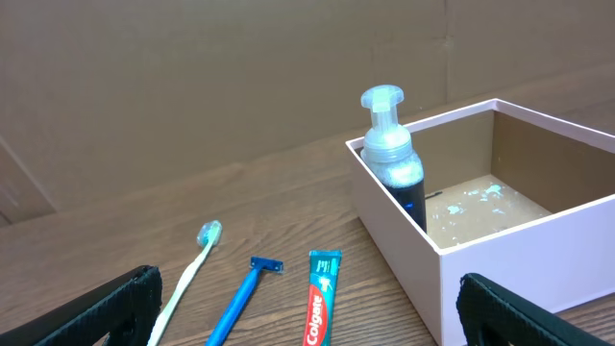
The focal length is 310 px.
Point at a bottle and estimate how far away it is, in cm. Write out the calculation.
Position in the image: (389, 157)
Edges: (369, 167), (417, 155)
Size in the image = sqrt((417 - 369)^2 + (167 - 155)^2) = 49 px
True size: about 4.4 cm
Depth = focal length * true size / size in the image = 310 * 4.4 / 49 = 27.8 cm
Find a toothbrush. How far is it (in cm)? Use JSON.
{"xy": [209, 232], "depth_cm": 41.6}
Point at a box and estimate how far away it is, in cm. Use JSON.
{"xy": [543, 253], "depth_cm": 20.2}
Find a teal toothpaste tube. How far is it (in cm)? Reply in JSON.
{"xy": [325, 259], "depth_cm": 33.2}
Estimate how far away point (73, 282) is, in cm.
40.9
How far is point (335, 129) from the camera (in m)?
0.621
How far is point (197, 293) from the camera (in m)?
0.342
